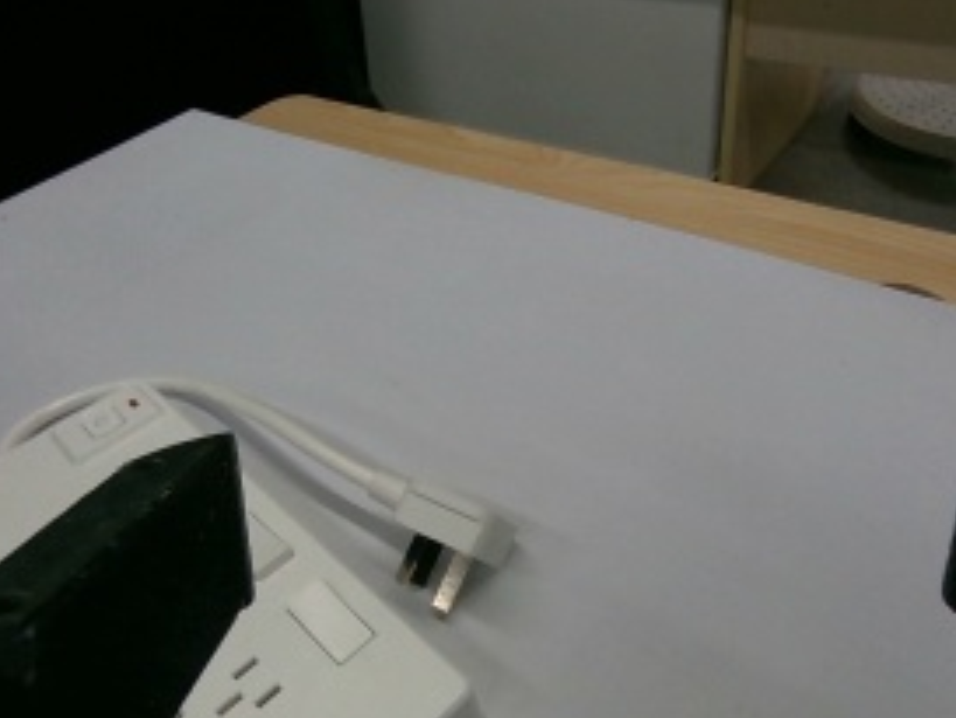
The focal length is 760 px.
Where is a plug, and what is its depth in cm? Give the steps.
Location: (460, 527)
Edge pixels: (393, 496), (471, 566)
Apparent span = √((471 − 393)² + (566 − 496)²) = 105 px
Actual span ≈ 3.5 cm
Distance = focal length × actual span ÷ apparent span = 760 × 3.5 ÷ 105 = 25.3 cm
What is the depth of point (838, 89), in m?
1.886
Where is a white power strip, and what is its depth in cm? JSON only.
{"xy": [330, 716], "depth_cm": 20.8}
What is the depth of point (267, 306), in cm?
39.9
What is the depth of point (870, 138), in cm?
172.1
